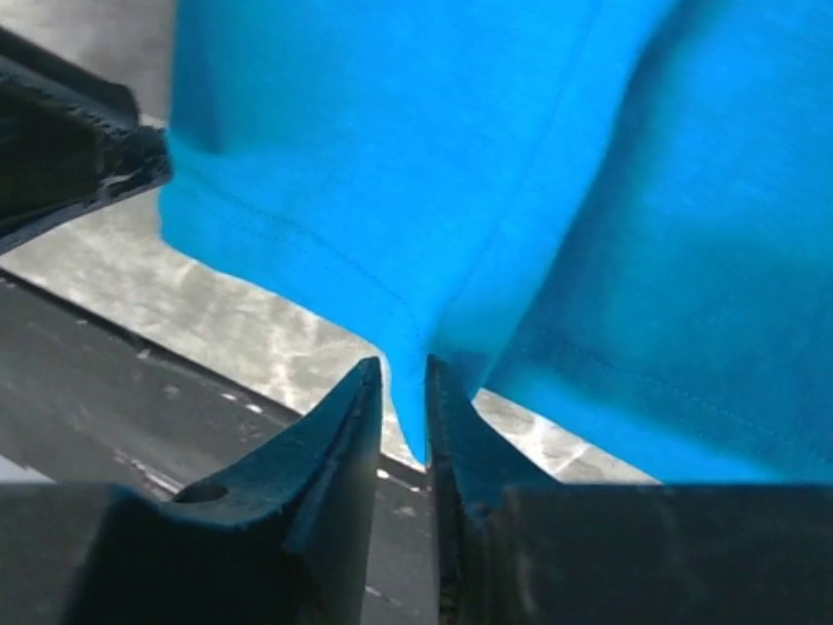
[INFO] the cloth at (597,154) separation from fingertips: 2.5 in
